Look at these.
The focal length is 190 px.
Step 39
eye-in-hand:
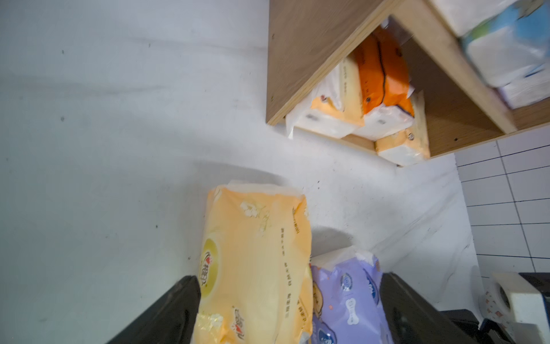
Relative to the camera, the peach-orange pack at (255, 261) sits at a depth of 15.0 centimeters.
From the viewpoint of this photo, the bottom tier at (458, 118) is 32.8 centimeters away.
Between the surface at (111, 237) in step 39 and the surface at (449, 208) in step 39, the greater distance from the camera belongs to the surface at (449, 208) in step 39.
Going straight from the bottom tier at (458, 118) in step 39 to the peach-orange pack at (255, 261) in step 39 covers 39.7 centimeters.
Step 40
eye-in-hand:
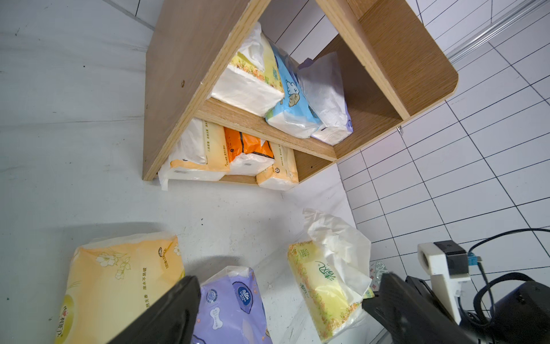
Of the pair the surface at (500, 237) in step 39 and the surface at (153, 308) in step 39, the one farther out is the surface at (500, 237) in step 39.
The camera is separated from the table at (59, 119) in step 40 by 25.2 centimeters.
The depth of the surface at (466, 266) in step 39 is 50.1 centimeters.
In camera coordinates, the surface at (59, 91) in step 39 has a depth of 14.6 centimeters.
